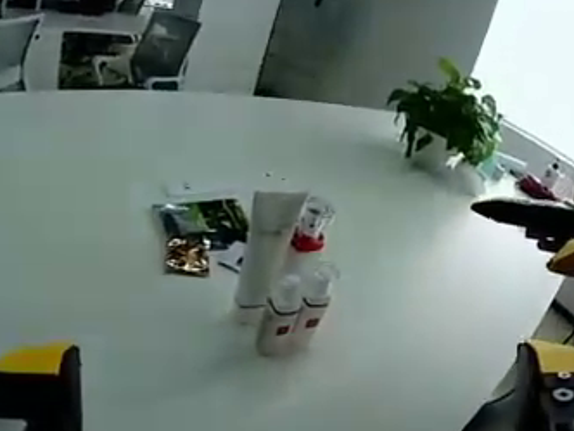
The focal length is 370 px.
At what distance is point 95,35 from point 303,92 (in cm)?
218.0

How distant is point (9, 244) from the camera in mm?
405

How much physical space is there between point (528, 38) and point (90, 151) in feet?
8.79

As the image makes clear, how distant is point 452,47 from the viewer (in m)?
2.34

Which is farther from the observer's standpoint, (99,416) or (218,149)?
(218,149)

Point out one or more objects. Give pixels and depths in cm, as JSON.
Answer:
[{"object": "round white table", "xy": [56, 203], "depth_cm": 51.0}, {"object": "tall white tube", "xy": [267, 244], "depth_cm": 37.6}, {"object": "red collar", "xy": [305, 241], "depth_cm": 40.2}, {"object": "potted plant", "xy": [443, 115], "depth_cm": 104.0}]

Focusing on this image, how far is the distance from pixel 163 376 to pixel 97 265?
0.19 meters

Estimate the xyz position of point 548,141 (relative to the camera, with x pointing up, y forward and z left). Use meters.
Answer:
(0.471, 1.989, -1.789)

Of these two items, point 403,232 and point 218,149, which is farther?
point 218,149

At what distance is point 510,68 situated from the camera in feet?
6.87

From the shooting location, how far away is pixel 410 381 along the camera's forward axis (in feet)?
1.37

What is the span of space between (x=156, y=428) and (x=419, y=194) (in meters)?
0.86

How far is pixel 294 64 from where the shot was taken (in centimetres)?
362.6

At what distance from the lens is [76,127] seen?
0.74 meters

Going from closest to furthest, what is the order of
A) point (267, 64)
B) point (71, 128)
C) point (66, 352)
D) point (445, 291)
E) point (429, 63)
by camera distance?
point (66, 352) < point (445, 291) < point (71, 128) < point (429, 63) < point (267, 64)

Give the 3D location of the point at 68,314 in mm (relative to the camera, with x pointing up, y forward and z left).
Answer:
(-121, 364, 257)

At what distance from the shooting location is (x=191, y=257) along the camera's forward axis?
51.0cm

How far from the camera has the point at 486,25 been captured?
2.09m
